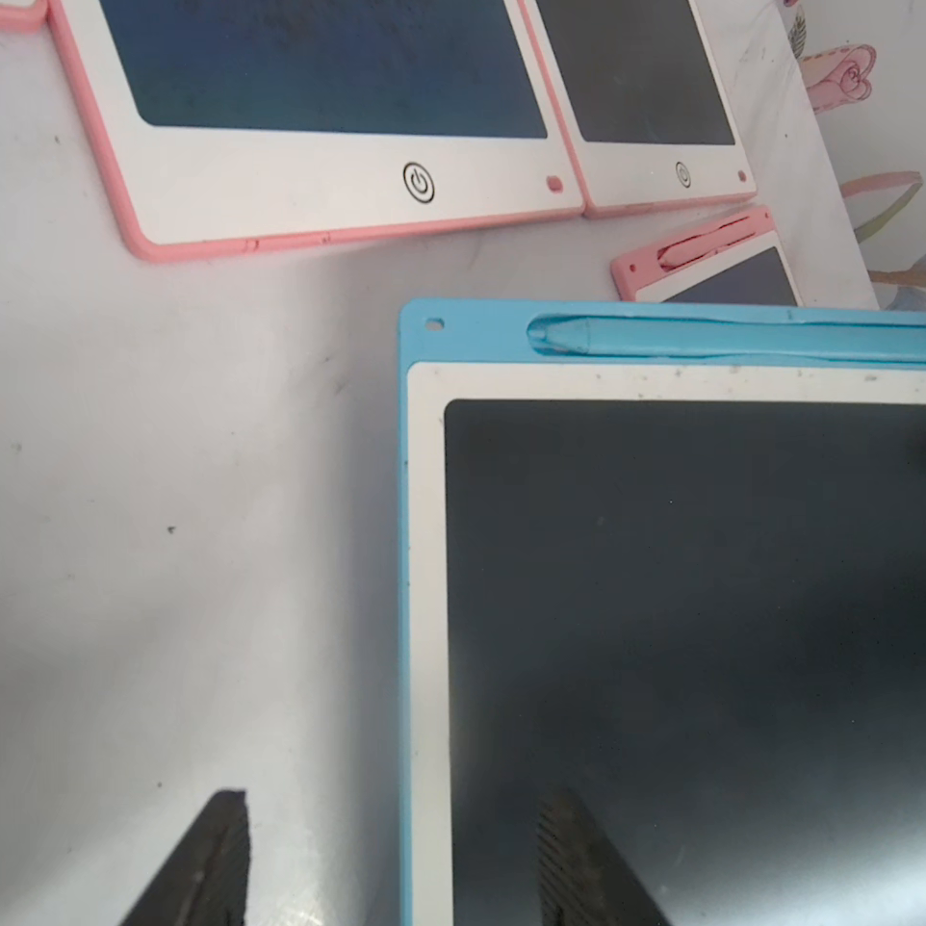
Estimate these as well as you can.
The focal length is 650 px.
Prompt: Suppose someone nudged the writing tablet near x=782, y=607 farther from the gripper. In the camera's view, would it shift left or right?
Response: right

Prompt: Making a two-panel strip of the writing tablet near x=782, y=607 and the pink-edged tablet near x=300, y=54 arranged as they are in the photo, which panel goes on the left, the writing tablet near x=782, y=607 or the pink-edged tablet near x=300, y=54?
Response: the pink-edged tablet

